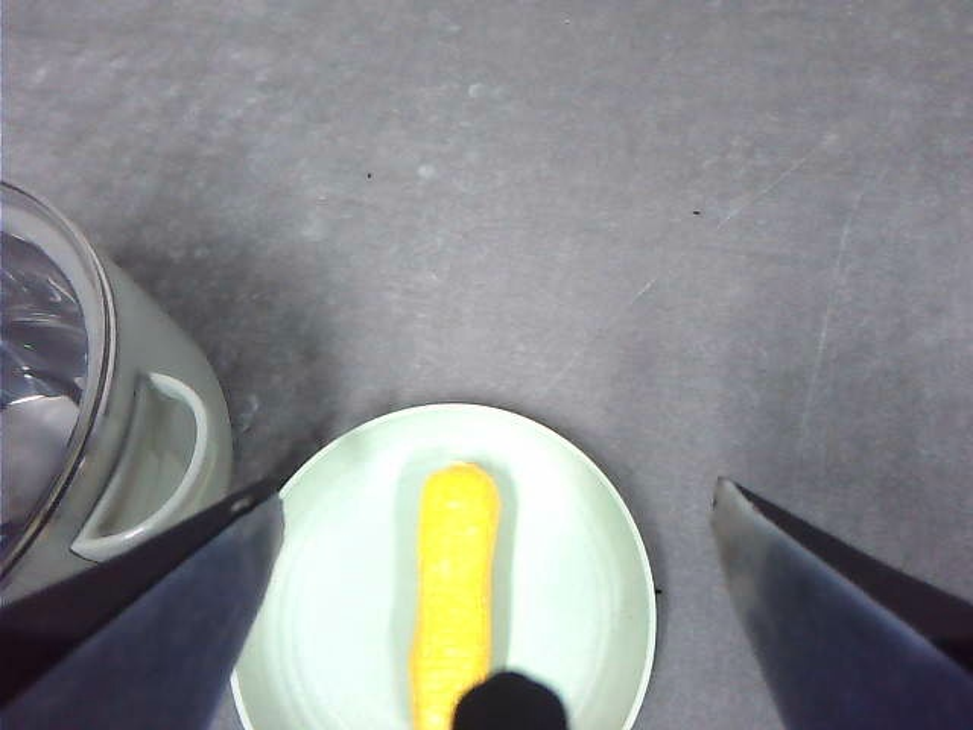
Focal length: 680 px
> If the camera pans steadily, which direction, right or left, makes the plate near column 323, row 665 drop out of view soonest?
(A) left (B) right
(B)
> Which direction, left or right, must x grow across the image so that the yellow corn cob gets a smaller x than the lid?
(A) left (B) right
(A)
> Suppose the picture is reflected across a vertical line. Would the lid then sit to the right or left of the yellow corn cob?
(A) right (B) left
(A)
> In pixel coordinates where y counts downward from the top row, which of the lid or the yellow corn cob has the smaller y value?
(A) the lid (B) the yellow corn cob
(A)
